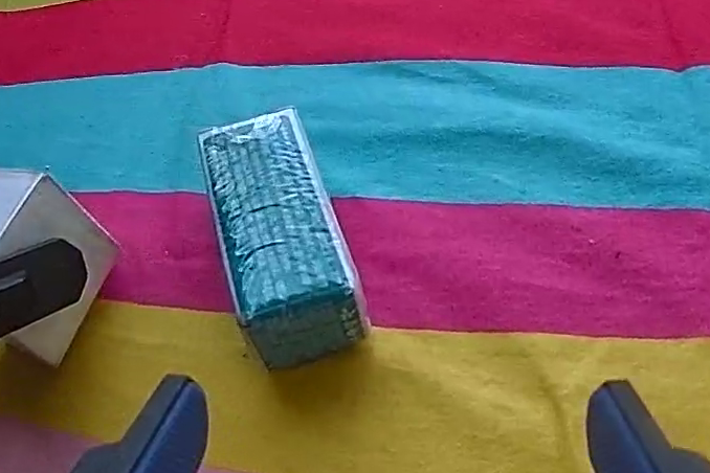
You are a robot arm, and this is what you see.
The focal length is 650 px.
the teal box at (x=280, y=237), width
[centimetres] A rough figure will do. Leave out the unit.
3
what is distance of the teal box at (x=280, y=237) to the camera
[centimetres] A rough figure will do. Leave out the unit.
16
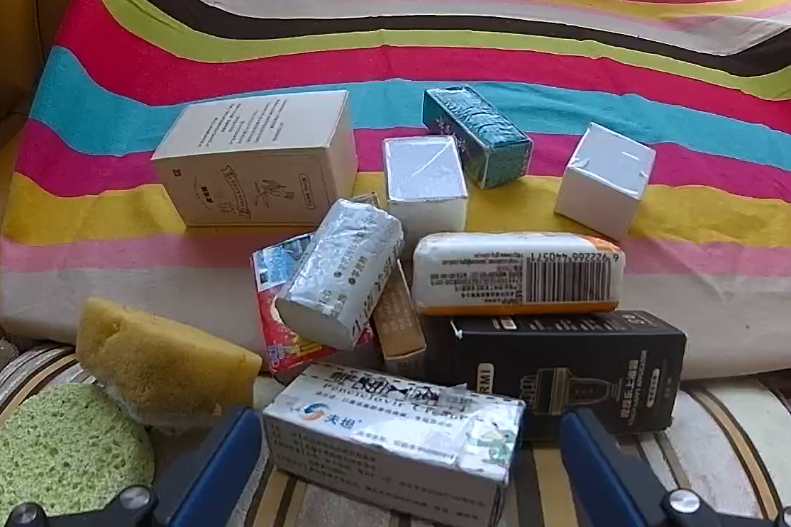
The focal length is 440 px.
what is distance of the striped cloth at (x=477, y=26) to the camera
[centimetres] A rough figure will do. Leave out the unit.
36
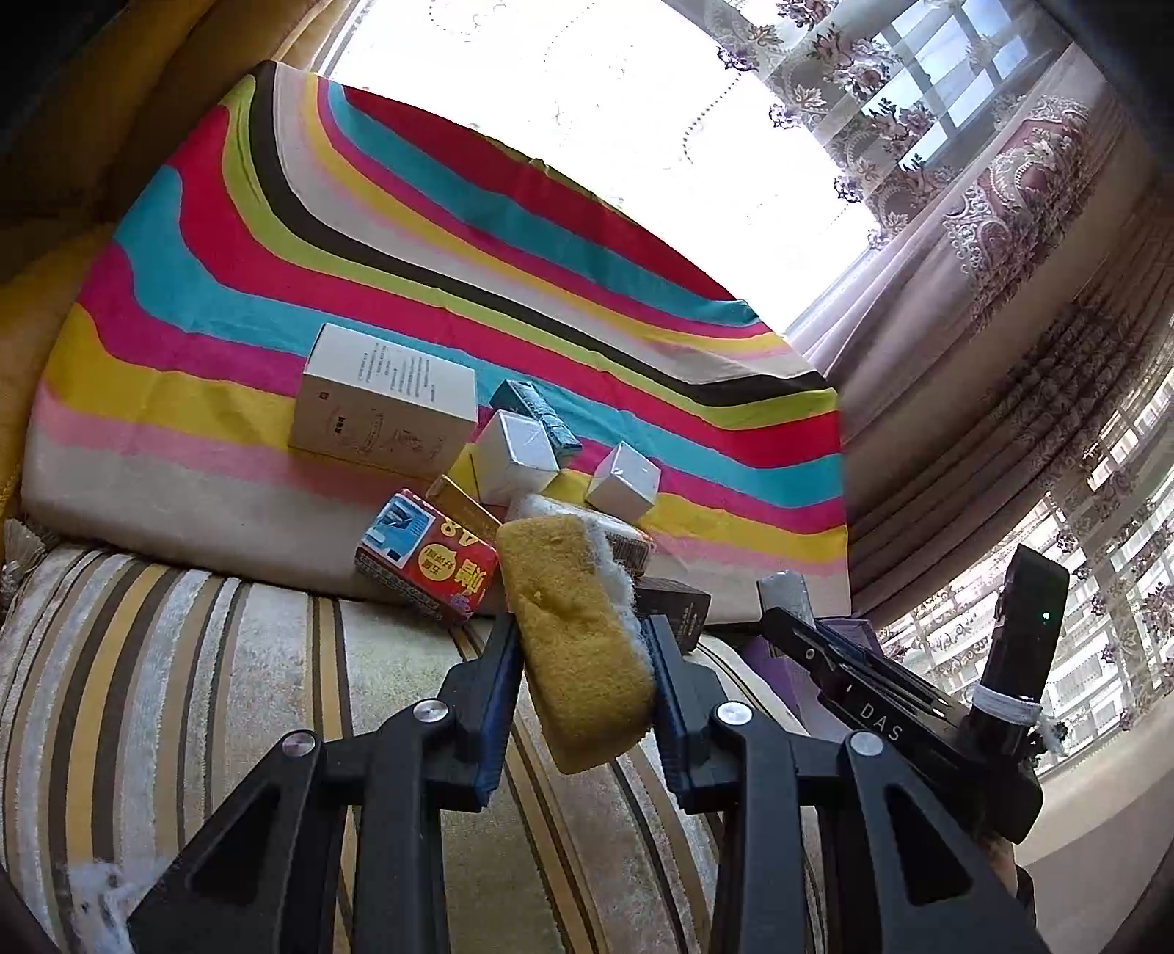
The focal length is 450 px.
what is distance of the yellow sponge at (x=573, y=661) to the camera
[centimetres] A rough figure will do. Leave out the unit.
10
